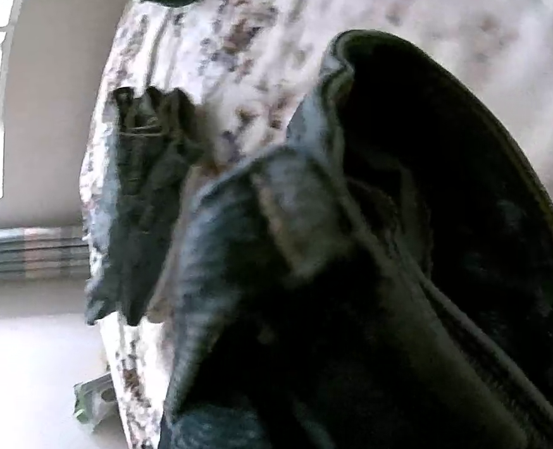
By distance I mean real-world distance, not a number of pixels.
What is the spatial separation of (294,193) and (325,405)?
1.41 inches

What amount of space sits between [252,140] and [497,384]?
37.7 cm

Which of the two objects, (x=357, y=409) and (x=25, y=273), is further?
(x=25, y=273)

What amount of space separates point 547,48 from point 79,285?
253.2 cm

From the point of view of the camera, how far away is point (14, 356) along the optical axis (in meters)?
1.757

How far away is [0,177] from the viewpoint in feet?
5.367

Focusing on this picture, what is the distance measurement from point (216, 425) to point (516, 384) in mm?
55

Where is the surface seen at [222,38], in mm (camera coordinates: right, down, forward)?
(-82, -268, 509)

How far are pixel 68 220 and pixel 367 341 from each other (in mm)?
2322

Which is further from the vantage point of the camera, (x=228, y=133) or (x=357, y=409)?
(x=228, y=133)

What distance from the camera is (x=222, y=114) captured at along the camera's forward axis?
474 millimetres

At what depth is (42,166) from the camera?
172.2 centimetres

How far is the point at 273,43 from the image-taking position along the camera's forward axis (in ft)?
1.284

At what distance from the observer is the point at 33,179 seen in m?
1.752

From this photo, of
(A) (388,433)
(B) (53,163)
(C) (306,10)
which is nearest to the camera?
(A) (388,433)

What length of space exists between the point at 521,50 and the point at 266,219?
203 mm

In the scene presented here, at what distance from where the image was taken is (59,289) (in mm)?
2162

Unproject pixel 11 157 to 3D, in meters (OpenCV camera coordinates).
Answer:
(-1.308, -0.412, 1.598)

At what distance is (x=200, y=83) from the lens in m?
0.556

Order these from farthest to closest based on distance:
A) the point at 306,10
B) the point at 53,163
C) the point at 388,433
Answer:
the point at 53,163 → the point at 306,10 → the point at 388,433

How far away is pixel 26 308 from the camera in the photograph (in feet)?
6.491

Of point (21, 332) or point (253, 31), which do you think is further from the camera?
point (21, 332)

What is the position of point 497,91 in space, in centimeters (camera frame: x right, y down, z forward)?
(12.0, -8.3, 18.8)
